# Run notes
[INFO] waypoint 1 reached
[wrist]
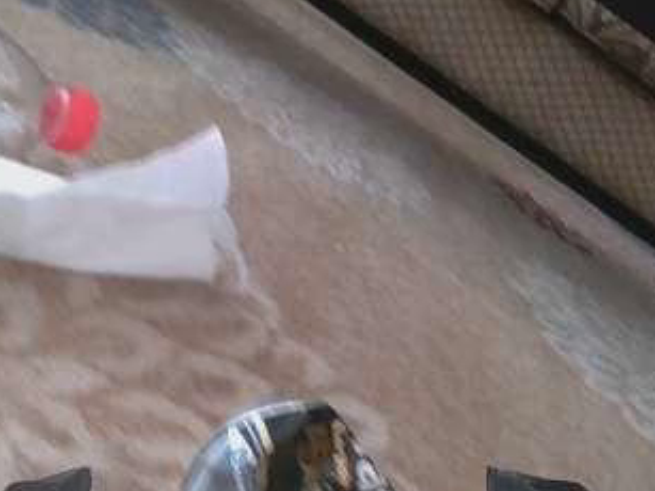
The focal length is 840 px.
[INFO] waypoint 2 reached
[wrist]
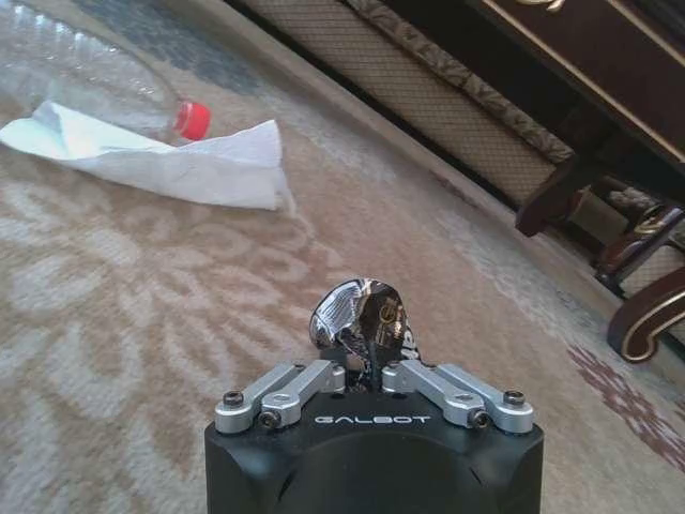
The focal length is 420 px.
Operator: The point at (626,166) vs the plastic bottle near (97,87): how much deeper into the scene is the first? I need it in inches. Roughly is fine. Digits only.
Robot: 36
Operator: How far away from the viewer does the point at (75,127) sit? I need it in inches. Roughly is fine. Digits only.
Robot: 11
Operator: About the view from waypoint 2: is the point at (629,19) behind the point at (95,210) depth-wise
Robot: Yes
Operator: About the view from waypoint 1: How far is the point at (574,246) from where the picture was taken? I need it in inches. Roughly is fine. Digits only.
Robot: 50
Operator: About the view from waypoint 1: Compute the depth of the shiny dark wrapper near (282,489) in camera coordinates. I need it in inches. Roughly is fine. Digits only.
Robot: 10
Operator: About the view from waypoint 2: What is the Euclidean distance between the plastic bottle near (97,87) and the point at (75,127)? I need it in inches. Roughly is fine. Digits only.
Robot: 2
